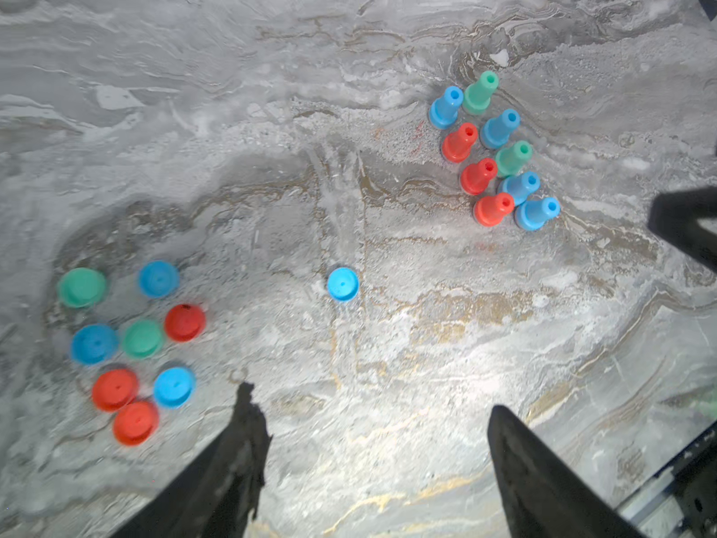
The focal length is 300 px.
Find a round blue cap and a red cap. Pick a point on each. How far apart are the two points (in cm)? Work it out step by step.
Round blue cap: pixel (343, 283), depth ≈ 25.2 cm
Red cap: pixel (185, 318), depth ≈ 22.7 cm
Gap in the image plane ≈ 11.9 cm
Depth gap = 25.2 - 22.7 = 2.5 cm
Distance = √(gap in the image plane² + depth gap²) = √(11.9² + 2.5²) = 12.2 cm
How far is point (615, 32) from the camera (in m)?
0.334
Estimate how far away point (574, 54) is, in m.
0.321
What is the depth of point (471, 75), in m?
0.299
